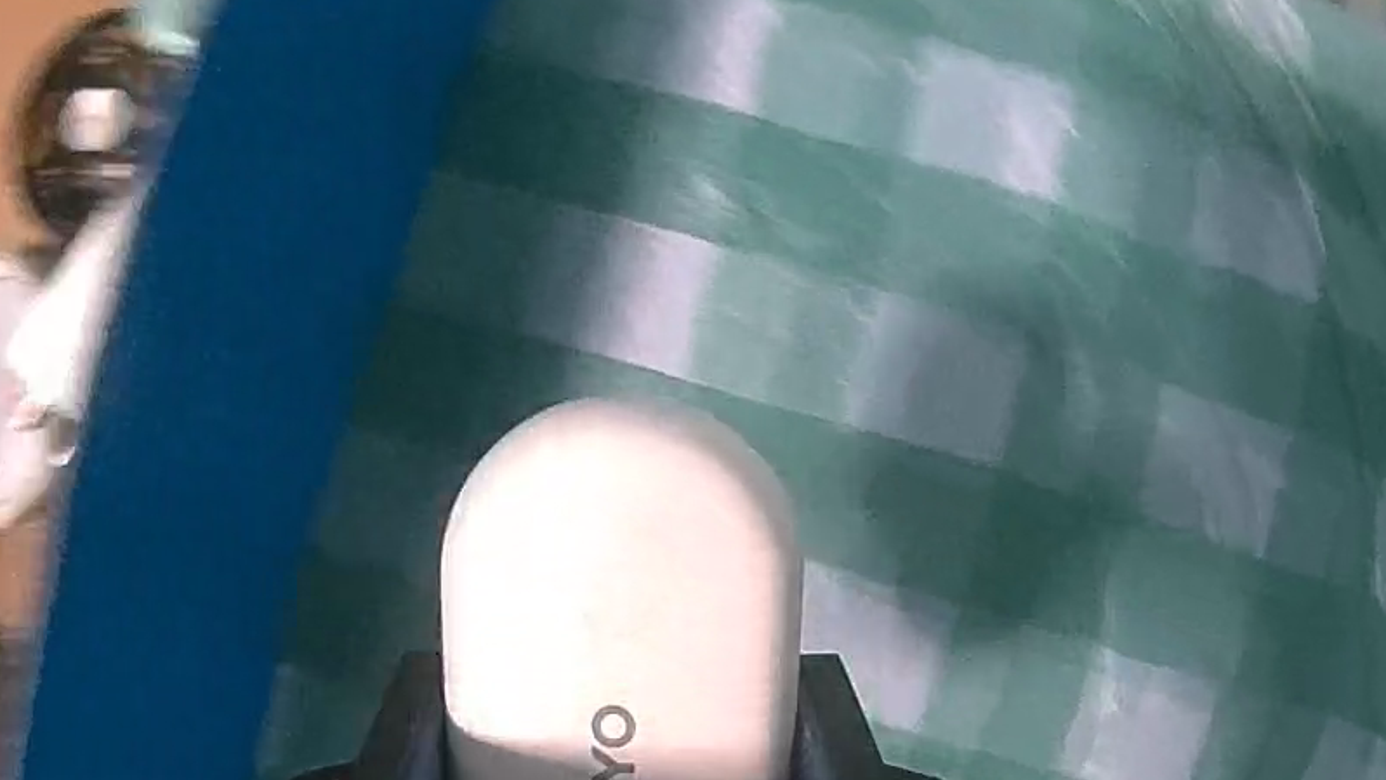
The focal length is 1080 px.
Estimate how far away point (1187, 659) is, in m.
0.207
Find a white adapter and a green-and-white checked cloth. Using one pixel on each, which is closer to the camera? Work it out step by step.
White adapter: pixel (624, 567), depth ≈ 9.8 cm
Green-and-white checked cloth: pixel (1338, 504), depth ≈ 20.2 cm
Comparison: 9.8 < 20.2
Answer: white adapter
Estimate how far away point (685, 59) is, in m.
0.222
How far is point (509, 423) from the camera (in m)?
0.227
